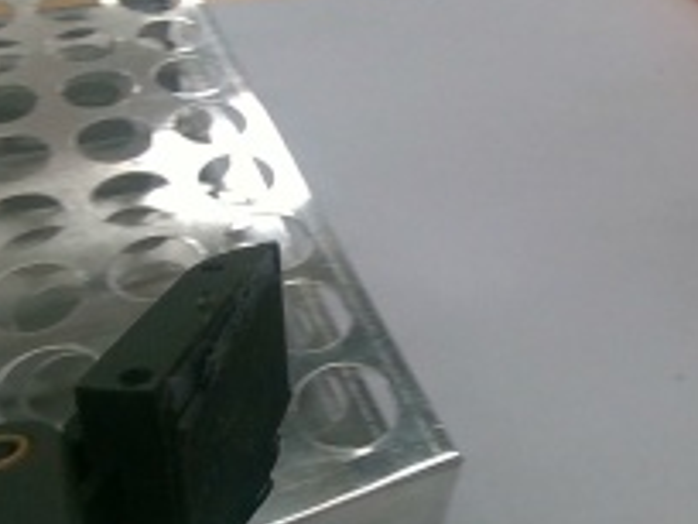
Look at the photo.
how far away is the metal tube rack at [56, 214] from the camera in this shot -> Roughly 173 millimeters.
What depth does the camera see the surface at [29, 196] at? -> Approximately 177 millimeters.
What distance is the surface at [388, 398] from the camera at? -> Around 141 millimeters.
From the viewpoint of this shot, is the surface at [692, 32] under 240 millimeters away? -> no
